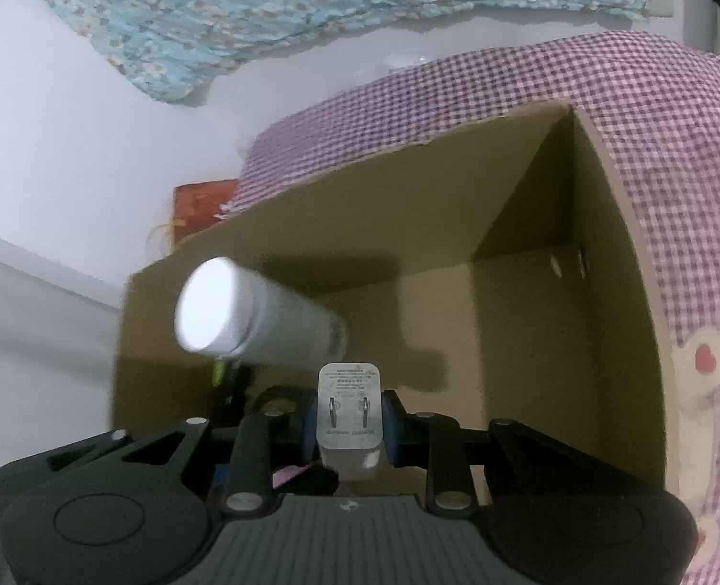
Question: How far from the camera would you say the white charger plug at (350, 398) is? Use cm.
Answer: About 12.1 cm from the camera.

Question: Tell me the distance from the camera to the bottle at (256, 321). Use cm.
Answer: The bottle at (256, 321) sits about 17.2 cm away.

Question: Roughly how far is the point at (600, 71) from the bottle at (256, 321) in the actual scene? Use cm.
Answer: They're about 31.8 cm apart.

Question: How far off is the box at (520, 321) from whoever took this picture? Use cm.
Answer: 19.1 cm from the camera.

